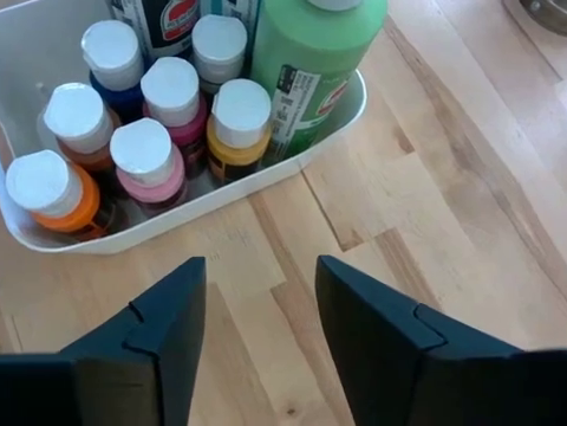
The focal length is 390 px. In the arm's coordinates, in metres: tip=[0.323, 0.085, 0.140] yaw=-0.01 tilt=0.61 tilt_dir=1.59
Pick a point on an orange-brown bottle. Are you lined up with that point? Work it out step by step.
Orange-brown bottle: at (52, 188)
Spot straight below the gripper: (253, 295)
Gap right in the image ≈ -0.088 m
Gap up in the image ≈ 0.040 m
Image right, in the arm's axes = (cos(yaw), sin(yaw)) = (cos(-0.01), sin(-0.01)) = (1.000, -0.010)
Image up, in the arm's axes = (-sin(yaw), cos(yaw)) = (0.010, 1.000)
Move = gap right × image right + gap up × image up = -0.088 × (1.000, -0.010) + 0.040 × (0.010, 1.000) = (-0.088, 0.041) m
Target = tip + move = (0.323, 0.085) + (-0.088, 0.041) = (0.235, 0.126) m
Length of the move = √((-0.088)² + 0.041²) = 0.097 m
Lined up (within 0.02 m)? 0.097 ≥ 0.02, so no
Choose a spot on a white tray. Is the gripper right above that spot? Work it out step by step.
White tray: at (15, 52)
Spot straight below the gripper: (253, 295)
Gap right in the image ≈ -0.141 m
Gap up in the image ≈ 0.136 m
Image right, in the arm's axes = (cos(yaw), sin(yaw)) = (cos(-0.01), sin(-0.01)) = (1.000, -0.010)
Image up, in the arm's axes = (-sin(yaw), cos(yaw)) = (0.010, 1.000)
Move = gap right × image right + gap up × image up = -0.141 × (1.000, -0.010) + 0.136 × (0.010, 1.000) = (-0.140, 0.137) m
Target = tip + move = (0.323, 0.085) + (-0.140, 0.137) = (0.183, 0.222) m
Length of the move = √((-0.140)² + 0.137²) = 0.196 m
Lined up (within 0.02 m)? 0.196 ≥ 0.02, so no
